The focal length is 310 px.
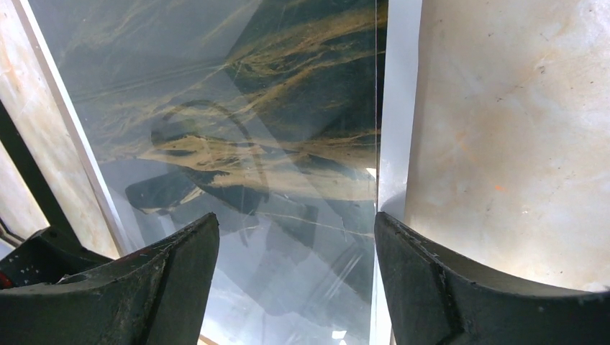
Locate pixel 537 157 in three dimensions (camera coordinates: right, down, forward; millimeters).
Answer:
(82, -6, 108)

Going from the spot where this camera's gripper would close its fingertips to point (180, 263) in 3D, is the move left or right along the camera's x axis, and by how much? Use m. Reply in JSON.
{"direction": "left", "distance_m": 0.035}

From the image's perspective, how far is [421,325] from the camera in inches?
3.57

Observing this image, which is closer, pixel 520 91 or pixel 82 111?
pixel 520 91

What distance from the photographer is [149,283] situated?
79 mm

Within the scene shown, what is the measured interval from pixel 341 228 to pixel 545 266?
90 mm

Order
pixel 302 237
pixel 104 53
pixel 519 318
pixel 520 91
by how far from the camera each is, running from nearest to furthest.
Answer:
pixel 519 318, pixel 520 91, pixel 302 237, pixel 104 53

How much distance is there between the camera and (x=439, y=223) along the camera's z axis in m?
0.139

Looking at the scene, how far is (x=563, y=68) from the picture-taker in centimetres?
9.5

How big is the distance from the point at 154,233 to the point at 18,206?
0.462m

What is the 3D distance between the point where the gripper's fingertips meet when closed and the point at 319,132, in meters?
0.042

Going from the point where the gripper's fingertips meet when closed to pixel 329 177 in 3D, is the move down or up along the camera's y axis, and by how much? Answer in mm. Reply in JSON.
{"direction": "up", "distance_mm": 19}

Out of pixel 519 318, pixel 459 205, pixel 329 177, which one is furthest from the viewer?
pixel 329 177

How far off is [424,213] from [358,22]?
0.282 ft

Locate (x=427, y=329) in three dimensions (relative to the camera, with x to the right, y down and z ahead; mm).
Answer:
(34, 44, 87)

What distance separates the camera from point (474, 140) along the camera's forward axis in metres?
0.117

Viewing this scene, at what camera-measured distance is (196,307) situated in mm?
113

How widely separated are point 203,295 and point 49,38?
0.255 metres

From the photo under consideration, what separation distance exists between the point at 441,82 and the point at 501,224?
0.063 m

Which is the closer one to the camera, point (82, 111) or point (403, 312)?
point (403, 312)

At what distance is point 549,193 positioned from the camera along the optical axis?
0.111m

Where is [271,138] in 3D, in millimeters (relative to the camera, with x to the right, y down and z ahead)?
(-18, -20, 168)

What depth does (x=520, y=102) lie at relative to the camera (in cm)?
10.4

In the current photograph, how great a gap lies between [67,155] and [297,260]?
29.8 cm

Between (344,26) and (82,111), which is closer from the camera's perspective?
(344,26)

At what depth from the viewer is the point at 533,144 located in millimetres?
107

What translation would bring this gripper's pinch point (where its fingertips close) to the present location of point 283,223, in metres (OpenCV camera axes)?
(-0.009, 0.009, 0.043)
